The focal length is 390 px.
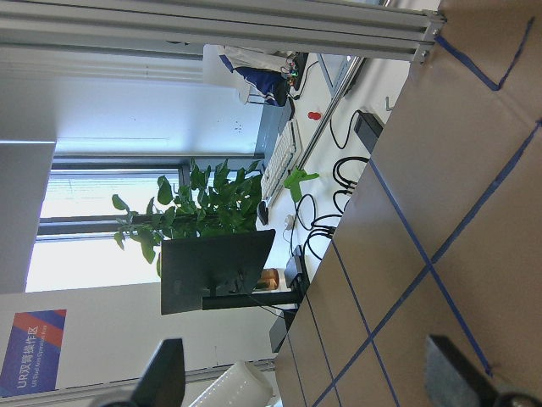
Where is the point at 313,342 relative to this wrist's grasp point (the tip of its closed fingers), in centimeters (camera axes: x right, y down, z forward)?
(9.0, 31.4, 87.8)

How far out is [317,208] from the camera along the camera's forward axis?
3.797 ft

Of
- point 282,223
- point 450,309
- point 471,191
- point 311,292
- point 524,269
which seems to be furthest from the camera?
point 282,223

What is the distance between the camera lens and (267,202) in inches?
63.68

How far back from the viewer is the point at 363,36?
51.6 cm

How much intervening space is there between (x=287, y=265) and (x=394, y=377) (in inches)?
28.38

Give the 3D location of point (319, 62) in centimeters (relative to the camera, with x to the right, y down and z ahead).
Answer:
(11.7, -36.9, 104.3)

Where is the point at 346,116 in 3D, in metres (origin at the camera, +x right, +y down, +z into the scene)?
(0.174, -0.207, 0.962)

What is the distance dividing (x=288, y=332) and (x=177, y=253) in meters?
0.453

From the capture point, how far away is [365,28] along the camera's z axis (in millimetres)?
510

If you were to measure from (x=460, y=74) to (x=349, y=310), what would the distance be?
521 millimetres

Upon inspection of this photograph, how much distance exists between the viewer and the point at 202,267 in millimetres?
1147

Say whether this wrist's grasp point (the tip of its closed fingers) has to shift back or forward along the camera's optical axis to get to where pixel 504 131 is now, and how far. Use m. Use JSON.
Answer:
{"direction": "forward", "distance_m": 0.288}

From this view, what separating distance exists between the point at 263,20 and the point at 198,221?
105.76 inches

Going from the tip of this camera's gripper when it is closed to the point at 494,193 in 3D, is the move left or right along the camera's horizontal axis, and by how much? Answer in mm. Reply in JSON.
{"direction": "right", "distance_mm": 249}

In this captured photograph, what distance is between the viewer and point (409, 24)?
521 mm

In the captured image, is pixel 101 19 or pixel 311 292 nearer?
pixel 101 19

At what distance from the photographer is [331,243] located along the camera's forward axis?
90.8 centimetres

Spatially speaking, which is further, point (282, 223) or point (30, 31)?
point (282, 223)

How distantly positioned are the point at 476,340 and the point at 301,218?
80.9cm

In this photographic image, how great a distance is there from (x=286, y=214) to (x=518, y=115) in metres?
1.034

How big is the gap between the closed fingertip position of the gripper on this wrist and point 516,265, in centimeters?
38.2

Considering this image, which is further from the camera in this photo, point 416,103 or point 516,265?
point 416,103

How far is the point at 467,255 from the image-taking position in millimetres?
508

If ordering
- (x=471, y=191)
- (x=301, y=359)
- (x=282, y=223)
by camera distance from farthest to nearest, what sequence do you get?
(x=282, y=223), (x=301, y=359), (x=471, y=191)

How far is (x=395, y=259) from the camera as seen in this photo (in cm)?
66.6

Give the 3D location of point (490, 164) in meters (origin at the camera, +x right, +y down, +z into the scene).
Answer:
(0.257, -0.044, 0.468)
